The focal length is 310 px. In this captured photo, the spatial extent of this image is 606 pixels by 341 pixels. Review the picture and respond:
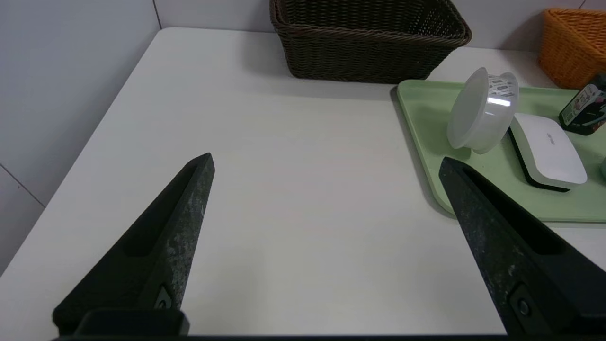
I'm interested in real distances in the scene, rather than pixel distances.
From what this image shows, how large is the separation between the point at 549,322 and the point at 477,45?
710mm

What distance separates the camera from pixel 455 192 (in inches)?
4.41

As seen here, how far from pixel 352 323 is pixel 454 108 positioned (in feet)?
1.033

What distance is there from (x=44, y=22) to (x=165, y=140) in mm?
176

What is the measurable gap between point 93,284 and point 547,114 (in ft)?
2.025

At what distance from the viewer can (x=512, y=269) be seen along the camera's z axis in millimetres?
80

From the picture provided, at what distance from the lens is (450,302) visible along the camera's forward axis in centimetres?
27.9

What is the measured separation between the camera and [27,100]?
0.324 m

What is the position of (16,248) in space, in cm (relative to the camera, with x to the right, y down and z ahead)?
(-30.4, 8.0, 32.1)

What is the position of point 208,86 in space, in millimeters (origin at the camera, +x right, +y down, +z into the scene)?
(-145, -132, 471)

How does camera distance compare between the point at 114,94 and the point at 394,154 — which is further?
the point at 114,94

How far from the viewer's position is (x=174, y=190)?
0.319 feet

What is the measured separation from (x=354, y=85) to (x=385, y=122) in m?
0.100

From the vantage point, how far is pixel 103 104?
17.66 inches

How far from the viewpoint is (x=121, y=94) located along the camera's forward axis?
0.442 metres

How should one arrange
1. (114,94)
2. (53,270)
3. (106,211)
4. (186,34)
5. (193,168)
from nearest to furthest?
(193,168) → (53,270) → (106,211) → (114,94) → (186,34)

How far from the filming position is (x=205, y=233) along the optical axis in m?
0.306

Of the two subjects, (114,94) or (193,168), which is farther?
(114,94)

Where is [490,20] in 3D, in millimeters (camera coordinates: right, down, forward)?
(370, -300, 595)

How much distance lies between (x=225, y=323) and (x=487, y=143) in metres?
0.348

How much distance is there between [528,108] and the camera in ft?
1.614

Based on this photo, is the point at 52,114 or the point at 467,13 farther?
the point at 467,13

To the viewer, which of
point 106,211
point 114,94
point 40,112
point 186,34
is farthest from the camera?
point 186,34
